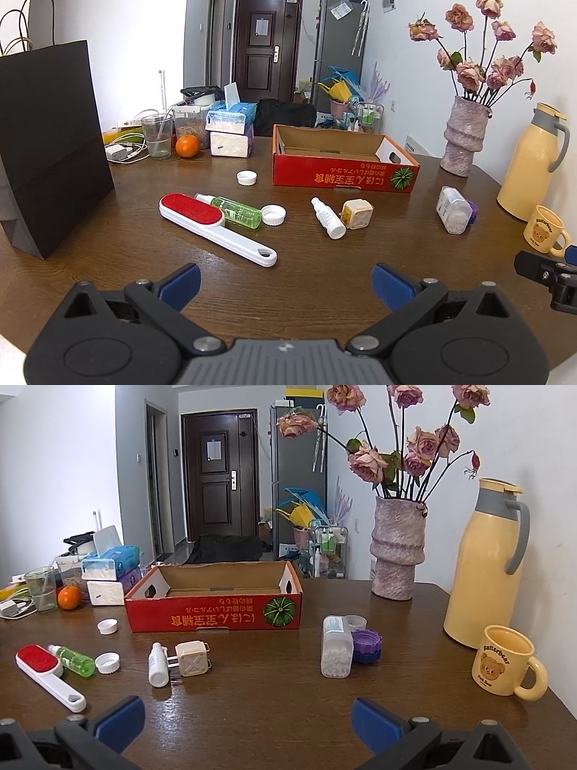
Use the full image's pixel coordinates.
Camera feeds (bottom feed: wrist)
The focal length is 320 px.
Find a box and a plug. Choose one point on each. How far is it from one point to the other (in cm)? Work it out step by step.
Box: at (213, 614), depth ≈ 57.4 cm
Plug: at (191, 657), depth ≈ 45.2 cm
Difference across the image ≈ 6.9 cm
Depth difference = 57.4 - 45.2 = 12.2 cm
Straight-line distance = sqrt(difference across the image^2 + depth difference^2) = sqrt(6.9^2 + 12.2^2) = 14.0 cm
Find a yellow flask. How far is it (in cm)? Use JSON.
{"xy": [484, 563], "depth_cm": 43.9}
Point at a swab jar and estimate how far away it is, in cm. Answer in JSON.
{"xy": [337, 653], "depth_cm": 43.2}
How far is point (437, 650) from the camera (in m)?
0.499
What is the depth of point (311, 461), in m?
2.866
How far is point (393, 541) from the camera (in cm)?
64.9
